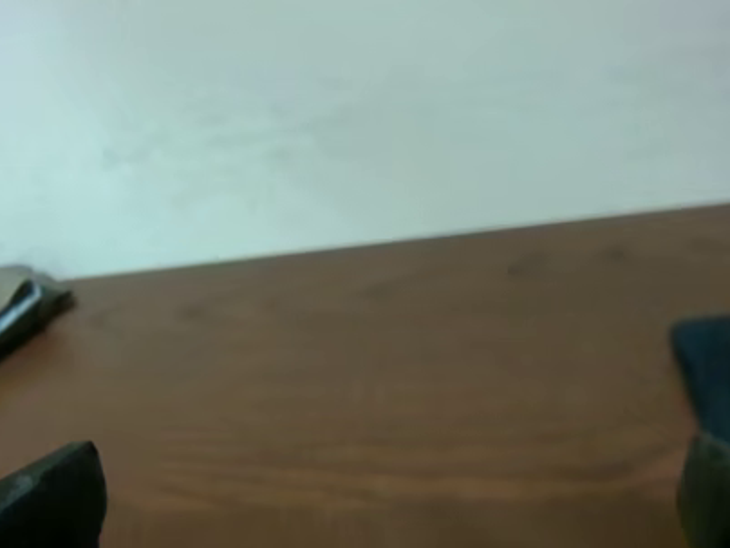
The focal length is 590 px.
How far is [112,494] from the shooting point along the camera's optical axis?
0.406m

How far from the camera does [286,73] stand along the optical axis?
55.8 centimetres

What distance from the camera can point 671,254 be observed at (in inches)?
19.83

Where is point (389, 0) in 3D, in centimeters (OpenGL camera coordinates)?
(2.2, 23.8, -51.0)

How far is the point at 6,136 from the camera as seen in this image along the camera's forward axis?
652mm

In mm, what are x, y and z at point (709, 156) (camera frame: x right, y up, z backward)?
(317, 108, -525)

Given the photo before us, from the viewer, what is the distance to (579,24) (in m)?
0.490

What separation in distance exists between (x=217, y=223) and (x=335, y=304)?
0.619 feet

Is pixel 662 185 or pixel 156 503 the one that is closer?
pixel 156 503

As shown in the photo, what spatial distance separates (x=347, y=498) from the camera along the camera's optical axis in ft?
1.174

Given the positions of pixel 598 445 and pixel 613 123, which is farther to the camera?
pixel 613 123

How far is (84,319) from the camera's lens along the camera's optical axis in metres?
0.647

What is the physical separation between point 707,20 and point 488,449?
395 millimetres

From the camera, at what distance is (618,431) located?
0.354 m

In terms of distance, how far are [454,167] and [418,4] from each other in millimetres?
152

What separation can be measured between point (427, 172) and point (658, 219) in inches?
9.09

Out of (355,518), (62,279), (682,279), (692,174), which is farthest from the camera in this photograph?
(62,279)

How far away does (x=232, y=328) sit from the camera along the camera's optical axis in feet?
1.842

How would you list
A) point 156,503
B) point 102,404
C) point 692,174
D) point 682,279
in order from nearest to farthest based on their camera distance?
1. point 156,503
2. point 682,279
3. point 102,404
4. point 692,174

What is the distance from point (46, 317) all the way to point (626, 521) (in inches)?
24.17

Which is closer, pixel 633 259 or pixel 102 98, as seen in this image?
pixel 633 259

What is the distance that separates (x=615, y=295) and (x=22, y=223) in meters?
0.661

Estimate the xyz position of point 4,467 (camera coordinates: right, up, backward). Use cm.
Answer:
(-27.7, -14.9, -45.8)
